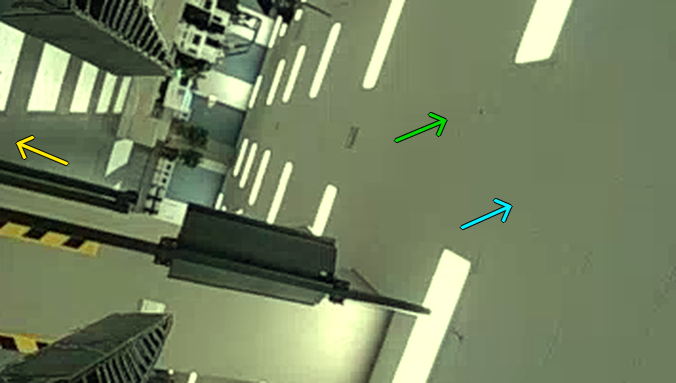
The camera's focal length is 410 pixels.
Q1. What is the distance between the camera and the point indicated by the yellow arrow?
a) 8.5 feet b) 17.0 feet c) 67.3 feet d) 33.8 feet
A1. a

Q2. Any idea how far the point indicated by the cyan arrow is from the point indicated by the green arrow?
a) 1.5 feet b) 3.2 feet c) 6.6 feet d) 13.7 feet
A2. b

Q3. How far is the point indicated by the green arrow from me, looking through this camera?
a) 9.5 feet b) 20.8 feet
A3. a

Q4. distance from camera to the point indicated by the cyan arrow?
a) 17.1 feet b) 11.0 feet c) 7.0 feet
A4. c

